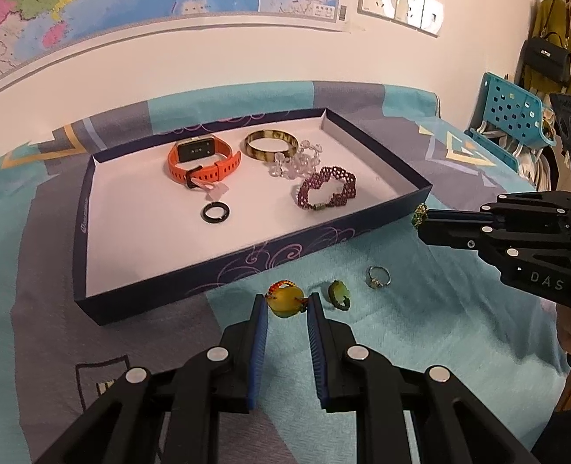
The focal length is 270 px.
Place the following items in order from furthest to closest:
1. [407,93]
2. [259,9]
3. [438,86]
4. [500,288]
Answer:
1. [438,86]
2. [407,93]
3. [259,9]
4. [500,288]

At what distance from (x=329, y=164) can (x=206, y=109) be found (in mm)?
188

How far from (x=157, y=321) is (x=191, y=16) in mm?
350

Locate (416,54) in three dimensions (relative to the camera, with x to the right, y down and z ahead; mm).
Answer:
(285, -386, 441)

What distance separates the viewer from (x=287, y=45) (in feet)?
1.10

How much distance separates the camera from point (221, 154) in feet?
0.90

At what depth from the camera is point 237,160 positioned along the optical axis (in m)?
0.25

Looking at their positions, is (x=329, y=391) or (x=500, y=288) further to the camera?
(x=500, y=288)

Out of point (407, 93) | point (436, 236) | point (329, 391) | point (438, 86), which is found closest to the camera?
point (329, 391)

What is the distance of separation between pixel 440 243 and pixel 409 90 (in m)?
0.49

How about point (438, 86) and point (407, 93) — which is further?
point (438, 86)

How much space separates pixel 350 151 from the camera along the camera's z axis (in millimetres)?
314

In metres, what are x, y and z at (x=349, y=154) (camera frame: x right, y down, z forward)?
(0.077, -0.094, 0.310)

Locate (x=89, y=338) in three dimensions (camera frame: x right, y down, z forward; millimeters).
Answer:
(-127, 69, 130)

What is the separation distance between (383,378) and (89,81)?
0.40 meters

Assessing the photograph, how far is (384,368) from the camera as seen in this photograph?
0.07m

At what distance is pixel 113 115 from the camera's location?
0.28m

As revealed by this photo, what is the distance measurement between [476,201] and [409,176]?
117mm

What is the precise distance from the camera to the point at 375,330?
15.9cm

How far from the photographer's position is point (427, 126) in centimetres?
42.6

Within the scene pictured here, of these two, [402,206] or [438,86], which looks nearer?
[402,206]

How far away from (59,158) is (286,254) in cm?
33.8

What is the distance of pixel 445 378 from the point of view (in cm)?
6.1
